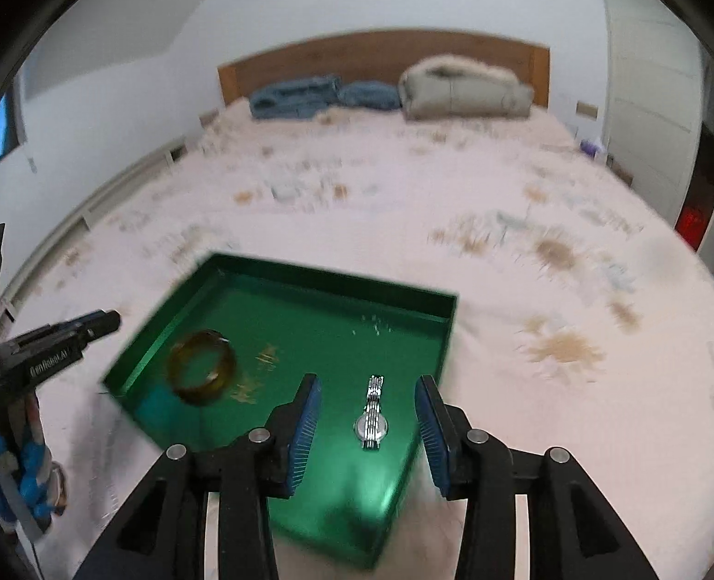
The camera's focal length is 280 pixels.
What distance separates the floral bedspread at pixel [499, 201] from the camera? Tell me briefly.
Answer: Looks like 16.2 inches.
Camera distance of pixel [273, 448]? Tell me briefly.
Answer: 2.8 inches or so.
Can you tell me whether pixel [547, 265] or pixel [282, 503] is closer to the camera? Tell me briefly.
Answer: Closer: pixel [282, 503]
What's the camera depth reading for pixel [517, 135]? Tell me briefly.
Answer: I'd say 31.0 inches.
What is the distance between the camera and pixel [539, 137]? Tell me briefly.
Answer: Looks like 30.5 inches.
How far from pixel [282, 503] is pixel [539, 137]? Tell me briefly.
Answer: Approximately 46.9 inches.
In this picture, how far from the camera is pixel [242, 92]? Tell me briefly.
Answer: It's 51.2 inches away.
